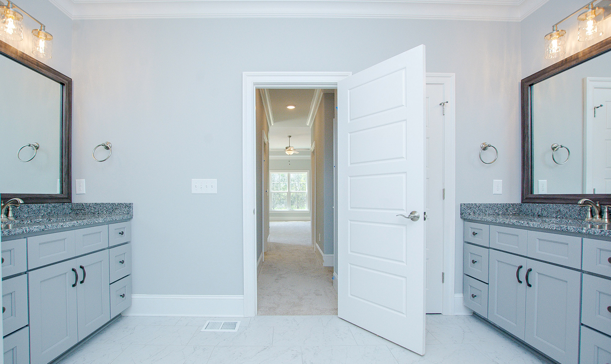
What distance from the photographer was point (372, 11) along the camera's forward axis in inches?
93.1

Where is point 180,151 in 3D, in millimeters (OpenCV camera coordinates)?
(-1047, -253, 2393)

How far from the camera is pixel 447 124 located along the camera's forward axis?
7.82 ft

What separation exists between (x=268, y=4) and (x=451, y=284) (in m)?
2.77

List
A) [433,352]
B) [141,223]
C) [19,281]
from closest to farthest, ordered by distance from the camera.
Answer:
1. [19,281]
2. [433,352]
3. [141,223]

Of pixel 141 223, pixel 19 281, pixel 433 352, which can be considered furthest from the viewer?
pixel 141 223

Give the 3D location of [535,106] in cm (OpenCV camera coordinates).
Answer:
(186, -61, 231)

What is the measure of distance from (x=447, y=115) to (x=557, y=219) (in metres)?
1.06

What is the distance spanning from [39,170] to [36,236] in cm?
82

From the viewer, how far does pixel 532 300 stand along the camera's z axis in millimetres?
1766

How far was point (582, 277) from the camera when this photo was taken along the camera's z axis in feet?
4.92

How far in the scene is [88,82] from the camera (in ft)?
7.88

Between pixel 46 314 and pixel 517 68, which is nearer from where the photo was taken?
pixel 46 314

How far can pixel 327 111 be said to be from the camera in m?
3.88

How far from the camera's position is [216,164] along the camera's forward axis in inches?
94.0

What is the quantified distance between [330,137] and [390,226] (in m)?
2.14

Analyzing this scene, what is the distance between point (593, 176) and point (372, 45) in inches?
71.0

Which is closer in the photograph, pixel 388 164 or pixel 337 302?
pixel 388 164

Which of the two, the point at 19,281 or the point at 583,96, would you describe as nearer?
the point at 19,281

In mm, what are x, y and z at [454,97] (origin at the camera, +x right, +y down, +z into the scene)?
(1245, -705, 2398)

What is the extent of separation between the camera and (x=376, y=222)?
6.74ft

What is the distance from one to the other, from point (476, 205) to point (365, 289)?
3.87ft

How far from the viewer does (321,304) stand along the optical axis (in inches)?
103
